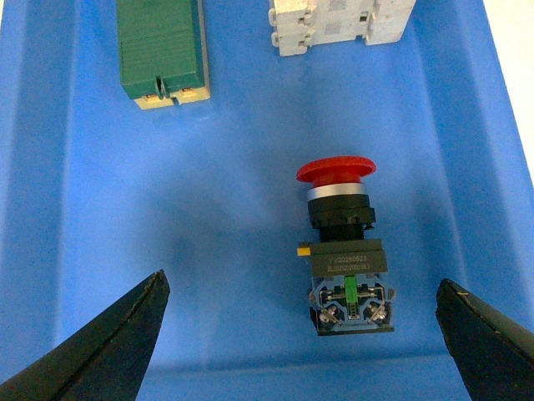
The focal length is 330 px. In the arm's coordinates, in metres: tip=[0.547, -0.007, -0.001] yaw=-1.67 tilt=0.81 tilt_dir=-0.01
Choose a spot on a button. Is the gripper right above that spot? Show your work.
Button: at (346, 259)
Where the gripper would land: (294, 287)
Gap right in the picture ≈ 0.023 m
Gap up in the picture ≈ 0.010 m
Picture right, in the arm's axes = (cos(yaw), sin(yaw)) = (cos(-1.67), sin(-1.67)) = (-0.099, -0.995)
Picture up, in the arm's axes = (-sin(yaw), cos(yaw)) = (0.995, -0.099)
Move = gap right * picture right + gap up * picture up = 0.023 * (-0.099, -0.995) + 0.010 * (0.995, -0.099) = (0.008, -0.024) m
Goal = tip + move = (0.547, -0.007) + (0.008, -0.024) = (0.555, -0.031) m
Distance to move = sqrt(0.008^2 + (-0.024)^2) = 0.025 m
Lined up (within 0.02 m)? 0.025 >= 0.02, so no
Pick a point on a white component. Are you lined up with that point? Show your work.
White component: at (340, 23)
Where the gripper would land: (294, 287)
Gap right in the picture ≈ 0.027 m
Gap up in the picture ≈ 0.141 m
Picture right, in the arm's axes = (cos(yaw), sin(yaw)) = (cos(-1.67), sin(-1.67)) = (-0.099, -0.995)
Picture up, in the arm's axes = (-sin(yaw), cos(yaw)) = (0.995, -0.099)
Move = gap right * picture right + gap up * picture up = 0.027 * (-0.099, -0.995) + 0.141 * (0.995, -0.099) = (0.138, -0.041) m
Goal = tip + move = (0.547, -0.007) + (0.138, -0.041) = (0.685, -0.048) m
Distance to move = sqrt(0.138^2 + (-0.041)^2) = 0.144 m
Lined up (within 0.02 m)? 0.144 >= 0.02, so no
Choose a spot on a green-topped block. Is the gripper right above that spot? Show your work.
Green-topped block: at (161, 50)
Where the gripper would land: (294, 287)
Gap right in the picture ≈ -0.070 m
Gap up in the picture ≈ 0.121 m
Picture right, in the arm's axes = (cos(yaw), sin(yaw)) = (cos(-1.67), sin(-1.67)) = (-0.099, -0.995)
Picture up, in the arm's axes = (-sin(yaw), cos(yaw)) = (0.995, -0.099)
Move = gap right * picture right + gap up * picture up = -0.070 * (-0.099, -0.995) + 0.121 * (0.995, -0.099) = (0.127, 0.058) m
Goal = tip + move = (0.547, -0.007) + (0.127, 0.058) = (0.674, 0.051) m
Distance to move = sqrt(0.127^2 + 0.058^2) = 0.140 m
Lined up (within 0.02 m)? 0.140 >= 0.02, so no
